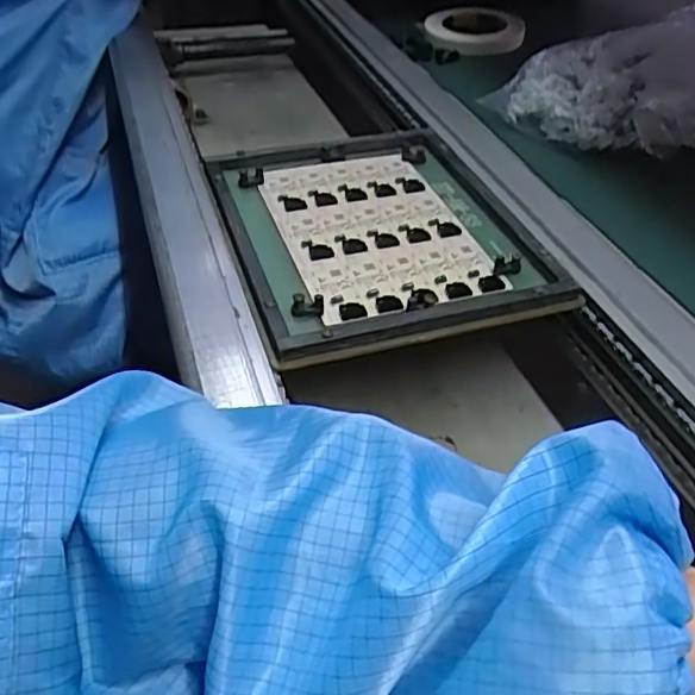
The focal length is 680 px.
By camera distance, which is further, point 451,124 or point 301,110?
point 301,110

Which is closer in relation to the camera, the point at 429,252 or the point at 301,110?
the point at 429,252

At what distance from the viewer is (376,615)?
194 mm

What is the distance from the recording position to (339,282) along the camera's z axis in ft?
1.48

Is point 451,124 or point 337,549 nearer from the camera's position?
point 337,549

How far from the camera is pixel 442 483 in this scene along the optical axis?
24.7 cm

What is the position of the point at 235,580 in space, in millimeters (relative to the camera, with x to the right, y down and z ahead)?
(-34, 70, 207)

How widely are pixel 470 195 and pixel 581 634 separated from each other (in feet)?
1.36

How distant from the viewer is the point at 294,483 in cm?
22.2

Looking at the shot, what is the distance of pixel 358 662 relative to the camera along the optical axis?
19.4cm

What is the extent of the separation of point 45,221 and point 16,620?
26.80 inches

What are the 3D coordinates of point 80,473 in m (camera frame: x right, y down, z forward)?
(-0.088, 0.041, 0.224)

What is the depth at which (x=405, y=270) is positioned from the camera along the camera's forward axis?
0.47 meters

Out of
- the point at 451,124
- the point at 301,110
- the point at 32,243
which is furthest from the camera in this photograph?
the point at 301,110

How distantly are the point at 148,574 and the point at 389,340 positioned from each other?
228 millimetres

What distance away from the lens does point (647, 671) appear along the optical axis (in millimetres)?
174

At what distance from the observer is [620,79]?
0.55m

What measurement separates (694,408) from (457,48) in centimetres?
52.1

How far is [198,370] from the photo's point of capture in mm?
386

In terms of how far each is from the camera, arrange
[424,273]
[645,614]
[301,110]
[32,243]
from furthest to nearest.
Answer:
1. [301,110]
2. [32,243]
3. [424,273]
4. [645,614]

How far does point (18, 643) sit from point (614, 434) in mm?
191

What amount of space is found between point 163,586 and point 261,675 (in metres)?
0.04

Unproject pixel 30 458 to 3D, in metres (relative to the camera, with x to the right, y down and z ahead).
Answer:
(-0.099, 0.035, 0.213)
